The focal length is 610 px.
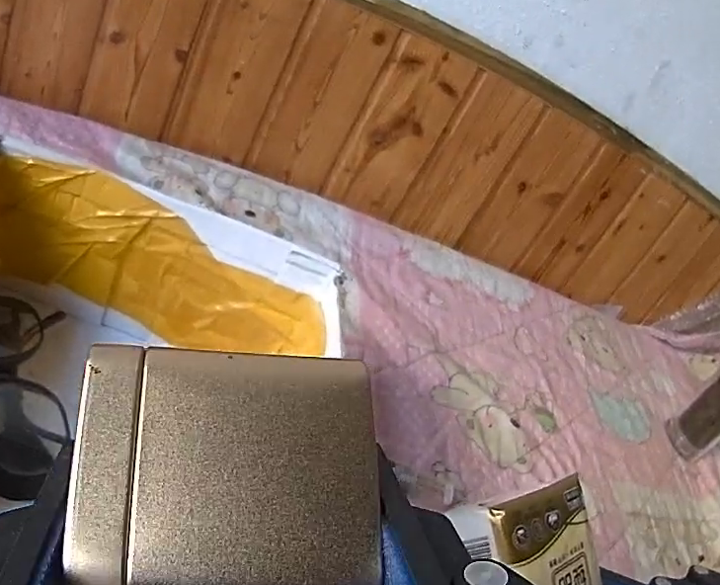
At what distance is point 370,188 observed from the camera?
67.2 cm

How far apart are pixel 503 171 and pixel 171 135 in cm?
36.9

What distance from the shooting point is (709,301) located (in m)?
0.866

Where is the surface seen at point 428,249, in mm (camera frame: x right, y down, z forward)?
(78, -48, 688)

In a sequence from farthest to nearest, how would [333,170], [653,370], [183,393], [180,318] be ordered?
1. [653,370]
2. [333,170]
3. [180,318]
4. [183,393]

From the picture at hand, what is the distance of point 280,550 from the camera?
0.289 feet

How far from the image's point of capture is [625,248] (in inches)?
30.81

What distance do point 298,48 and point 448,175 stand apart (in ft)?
0.723

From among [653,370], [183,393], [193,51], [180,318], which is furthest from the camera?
[653,370]

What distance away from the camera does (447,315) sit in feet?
2.031

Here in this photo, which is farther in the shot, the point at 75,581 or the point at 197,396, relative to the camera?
the point at 197,396

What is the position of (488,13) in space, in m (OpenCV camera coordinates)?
(0.141, -0.276, 0.564)

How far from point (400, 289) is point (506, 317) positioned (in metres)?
0.146

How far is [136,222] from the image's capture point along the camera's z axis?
34.1 cm

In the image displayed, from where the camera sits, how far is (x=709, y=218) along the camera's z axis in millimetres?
768

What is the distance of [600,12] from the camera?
1.879 ft

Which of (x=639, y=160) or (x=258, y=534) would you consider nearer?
(x=258, y=534)

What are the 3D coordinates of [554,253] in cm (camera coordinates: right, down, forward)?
(25.6, -5.0, 76.9)

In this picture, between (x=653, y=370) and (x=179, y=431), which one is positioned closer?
(x=179, y=431)

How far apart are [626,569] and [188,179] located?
55.8cm

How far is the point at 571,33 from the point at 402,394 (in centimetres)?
41.6

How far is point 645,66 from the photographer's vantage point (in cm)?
61.8

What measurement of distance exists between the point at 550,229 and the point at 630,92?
0.200m
